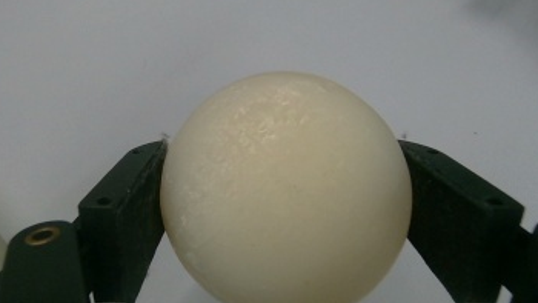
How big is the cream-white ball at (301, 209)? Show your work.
Real span: about 6.1 cm
Edge pixels: (187, 120), (385, 274)
Span in pixels = sqrt((385 - 187)^2 + (274 - 120)^2) = 251 px
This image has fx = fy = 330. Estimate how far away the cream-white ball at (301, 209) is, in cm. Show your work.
Depth = focal length * real span / span in pixels = 330 * 6.1 / 251 = 8.0 cm
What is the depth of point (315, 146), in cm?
7.6
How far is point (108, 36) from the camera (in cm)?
25.1
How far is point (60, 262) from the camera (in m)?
0.058
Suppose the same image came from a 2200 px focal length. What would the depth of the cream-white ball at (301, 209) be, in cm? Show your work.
Depth = focal length * real span / span in pixels = 2200 * 6.1 / 251 = 53.5 cm
